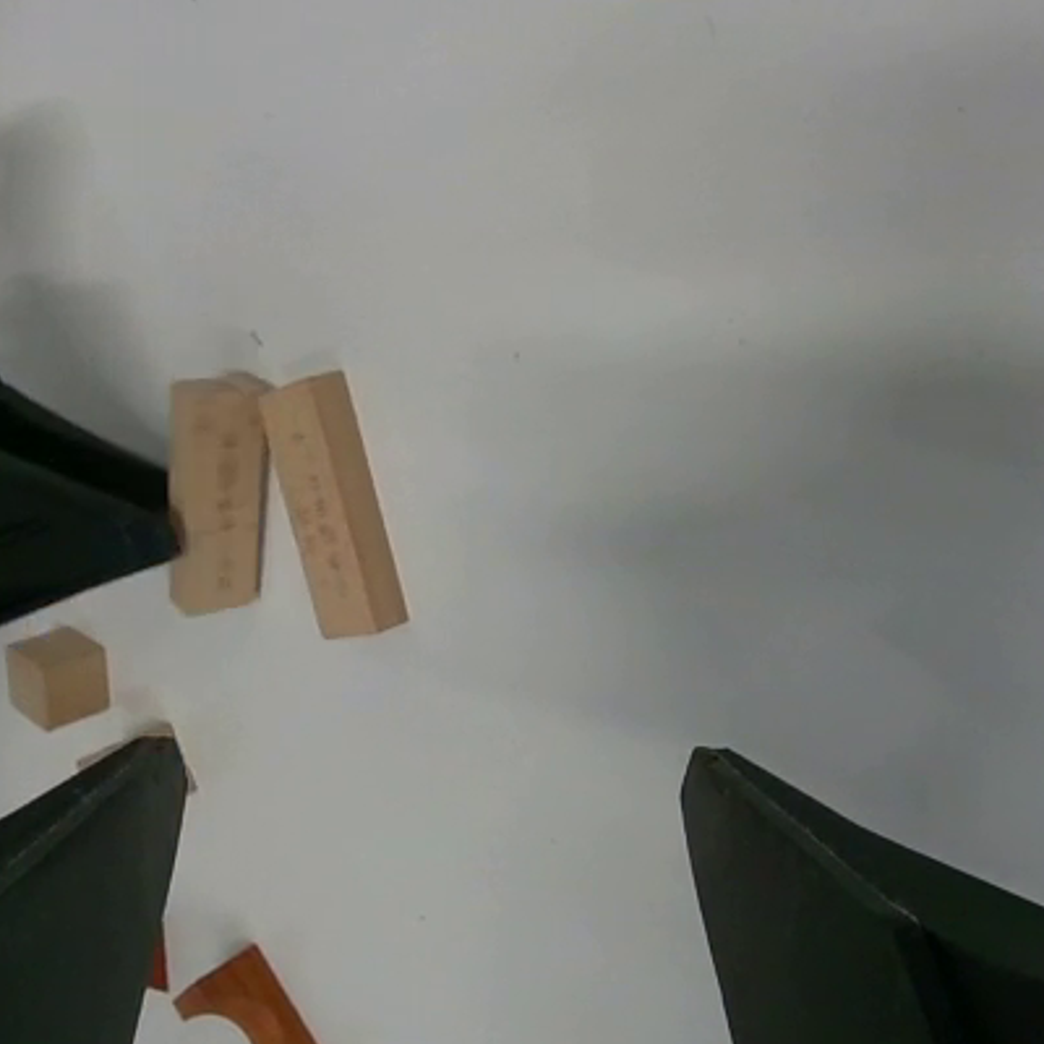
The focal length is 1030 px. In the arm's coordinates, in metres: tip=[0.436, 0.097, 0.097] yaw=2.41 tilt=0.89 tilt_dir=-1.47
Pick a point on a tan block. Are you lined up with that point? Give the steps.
Tan block: at (311, 426)
Spot straight below the gripper: (761, 605)
Gap right in the picture ≈ -0.131 m
Gap up in the picture ≈ 0.030 m
Picture right, in the arm's axes = (cos(yaw), sin(yaw)) = (cos(2.41), sin(2.41)) = (-0.744, 0.668)
Picture up, in the arm's axes = (-sin(yaw), cos(yaw)) = (-0.668, -0.744)
Move = gap right · picture right + gap up · picture up = -0.131 · (-0.744, 0.668) + 0.030 · (-0.668, -0.744) = (0.077, -0.110) m
Goal = tip + move = (0.436, 0.097) + (0.077, -0.110) = (0.513, -0.013) m
Distance to move = √(0.077² + (-0.110)²) = 0.134 m
Lined up (within 0.02 m)? 0.134 ≥ 0.02, so no
